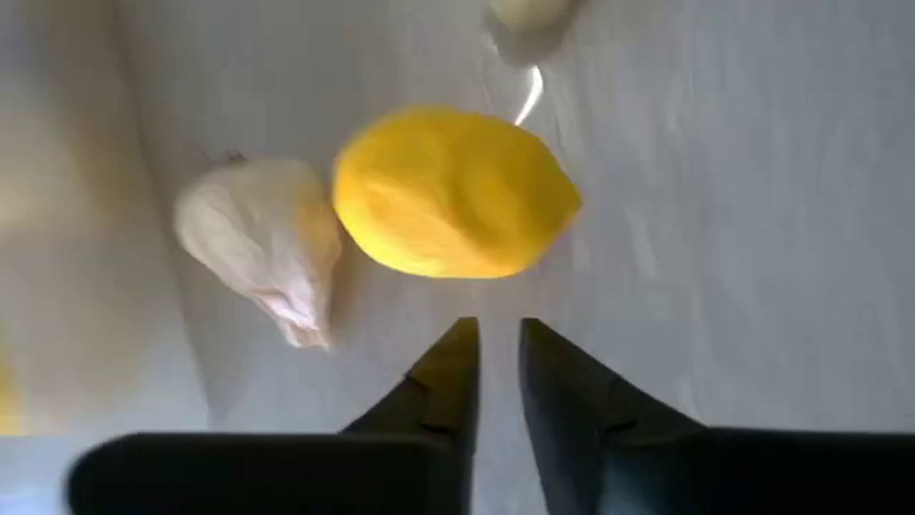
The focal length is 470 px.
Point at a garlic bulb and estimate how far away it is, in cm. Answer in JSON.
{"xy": [265, 246], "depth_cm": 13.0}
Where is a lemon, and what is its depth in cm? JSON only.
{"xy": [456, 193], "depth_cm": 11.5}
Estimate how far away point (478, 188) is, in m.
0.11
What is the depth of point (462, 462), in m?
0.06
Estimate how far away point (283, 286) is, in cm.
14.1
